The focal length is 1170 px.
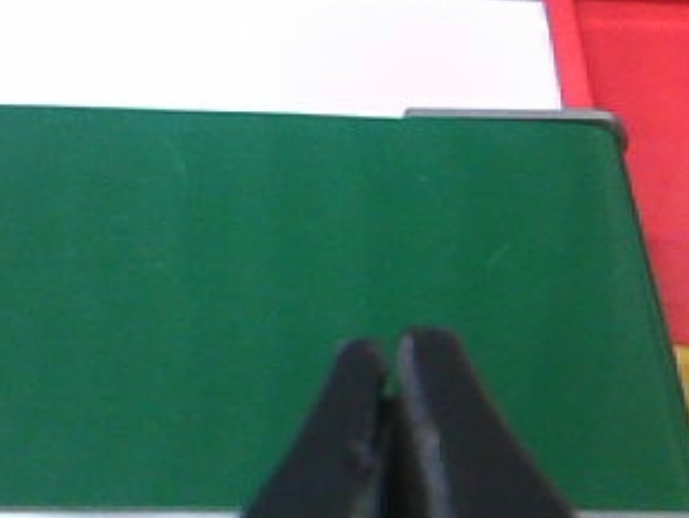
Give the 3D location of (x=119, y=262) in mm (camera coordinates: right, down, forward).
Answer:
(-67, 1, 357)

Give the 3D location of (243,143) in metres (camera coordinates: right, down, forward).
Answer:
(-0.034, -0.038, 0.392)

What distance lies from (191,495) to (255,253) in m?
0.081

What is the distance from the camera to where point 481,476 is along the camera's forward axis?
0.087 m

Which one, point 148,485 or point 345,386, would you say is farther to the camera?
point 148,485

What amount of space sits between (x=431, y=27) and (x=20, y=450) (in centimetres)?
31.2

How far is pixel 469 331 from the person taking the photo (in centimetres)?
34.6

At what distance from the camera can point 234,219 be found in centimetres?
37.0

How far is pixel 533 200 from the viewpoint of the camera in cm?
38.0

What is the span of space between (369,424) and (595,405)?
24.6 cm

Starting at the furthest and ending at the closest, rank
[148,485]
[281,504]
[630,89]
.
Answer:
[630,89] > [148,485] > [281,504]

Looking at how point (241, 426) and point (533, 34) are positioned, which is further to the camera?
point (533, 34)

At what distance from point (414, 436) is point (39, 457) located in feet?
0.786

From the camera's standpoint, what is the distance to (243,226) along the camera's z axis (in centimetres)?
36.8

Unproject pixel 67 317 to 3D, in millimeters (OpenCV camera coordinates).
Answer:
(-79, 16, 344)

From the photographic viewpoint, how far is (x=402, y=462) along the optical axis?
0.092 m

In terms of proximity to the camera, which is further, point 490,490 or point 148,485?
point 148,485

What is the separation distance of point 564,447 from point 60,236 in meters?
0.162

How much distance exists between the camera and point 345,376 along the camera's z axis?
105mm

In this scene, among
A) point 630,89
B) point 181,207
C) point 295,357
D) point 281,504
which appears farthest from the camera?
point 630,89

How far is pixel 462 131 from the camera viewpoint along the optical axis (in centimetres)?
39.8

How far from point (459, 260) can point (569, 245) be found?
3.5 centimetres

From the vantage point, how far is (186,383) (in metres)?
0.331
